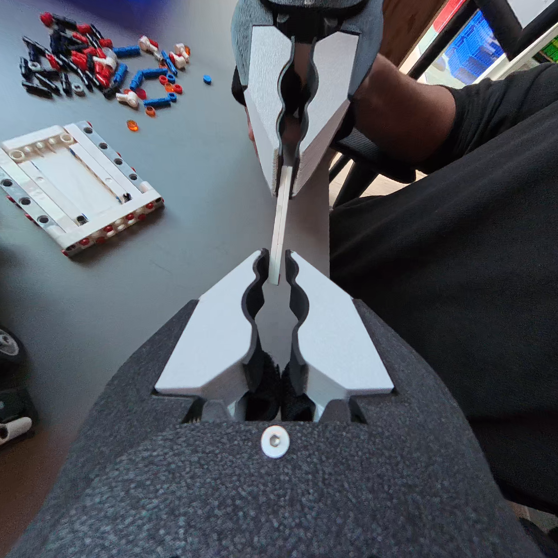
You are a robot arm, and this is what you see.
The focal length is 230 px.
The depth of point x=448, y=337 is 0.227 m.
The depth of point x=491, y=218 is 0.216 m.
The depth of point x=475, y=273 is 0.218 m.
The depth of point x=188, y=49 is 0.246 m.
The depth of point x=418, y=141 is 0.309 m.
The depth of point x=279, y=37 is 0.141 m.
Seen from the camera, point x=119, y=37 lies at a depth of 0.223 m.
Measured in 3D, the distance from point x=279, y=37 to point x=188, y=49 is 0.170 m.
